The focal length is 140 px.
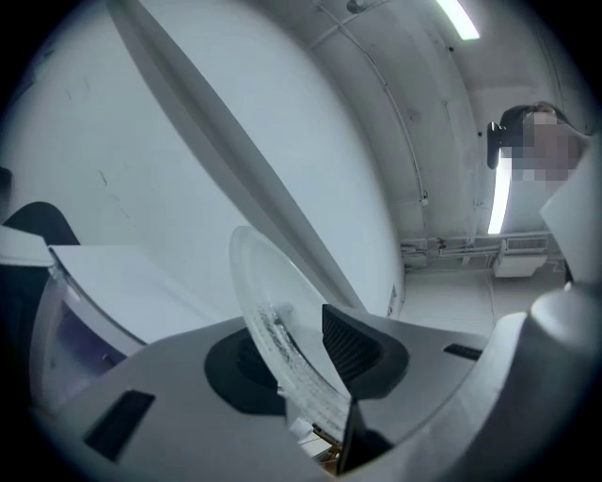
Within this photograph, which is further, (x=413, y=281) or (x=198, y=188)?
(x=413, y=281)

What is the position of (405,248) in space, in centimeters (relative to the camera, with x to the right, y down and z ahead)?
(193.3, 16.8, 236.1)

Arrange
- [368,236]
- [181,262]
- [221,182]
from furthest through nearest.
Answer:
[368,236], [221,182], [181,262]

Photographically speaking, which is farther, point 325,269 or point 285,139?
point 325,269

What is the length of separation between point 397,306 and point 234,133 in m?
3.051

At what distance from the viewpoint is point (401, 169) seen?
159.3cm

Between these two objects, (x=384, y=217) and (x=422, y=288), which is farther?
(x=422, y=288)

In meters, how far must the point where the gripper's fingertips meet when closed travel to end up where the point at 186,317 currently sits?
0.603

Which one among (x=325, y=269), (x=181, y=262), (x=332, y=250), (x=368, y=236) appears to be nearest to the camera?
(x=181, y=262)

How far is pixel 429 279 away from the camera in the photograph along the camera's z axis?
232.4cm

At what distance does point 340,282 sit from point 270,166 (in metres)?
0.863

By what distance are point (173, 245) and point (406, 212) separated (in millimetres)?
2632

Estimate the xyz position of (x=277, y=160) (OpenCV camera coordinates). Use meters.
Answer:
(-0.113, -0.341, 0.563)

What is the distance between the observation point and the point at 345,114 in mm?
1162

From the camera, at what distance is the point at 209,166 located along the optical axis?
1.657ft

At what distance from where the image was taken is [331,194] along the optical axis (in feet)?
2.719

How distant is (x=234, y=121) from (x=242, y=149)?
0.120m

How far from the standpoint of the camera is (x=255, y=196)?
0.656 m

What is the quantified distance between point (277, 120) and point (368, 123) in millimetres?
1512

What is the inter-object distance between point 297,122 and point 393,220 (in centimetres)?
204.7

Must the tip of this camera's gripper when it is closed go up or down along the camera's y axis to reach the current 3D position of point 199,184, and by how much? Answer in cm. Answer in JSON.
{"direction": "up", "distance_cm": 27.5}

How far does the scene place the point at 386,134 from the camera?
1.378 metres

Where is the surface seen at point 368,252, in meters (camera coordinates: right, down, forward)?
(0.564, 0.119, 1.183)

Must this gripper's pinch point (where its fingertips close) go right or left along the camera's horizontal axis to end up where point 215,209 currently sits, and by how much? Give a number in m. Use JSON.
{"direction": "left", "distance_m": 0.374}

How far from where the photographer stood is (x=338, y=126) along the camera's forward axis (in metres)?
0.996

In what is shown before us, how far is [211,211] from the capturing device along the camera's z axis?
51.5cm

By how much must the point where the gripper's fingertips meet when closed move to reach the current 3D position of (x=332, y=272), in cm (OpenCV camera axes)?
(18.2, 17.0, 81.6)
